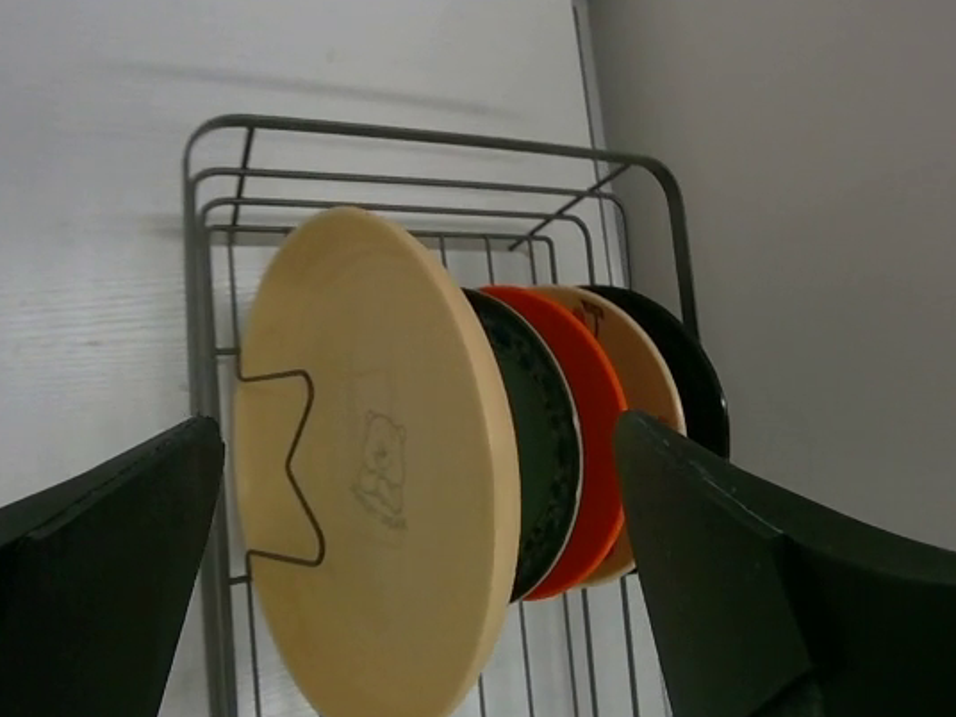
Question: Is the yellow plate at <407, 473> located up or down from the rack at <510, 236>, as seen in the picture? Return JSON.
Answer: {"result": "down"}

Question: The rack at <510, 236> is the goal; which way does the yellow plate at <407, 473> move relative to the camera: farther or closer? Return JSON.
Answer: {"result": "farther"}

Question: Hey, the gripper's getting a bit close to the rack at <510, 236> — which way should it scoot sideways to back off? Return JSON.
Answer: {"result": "left"}

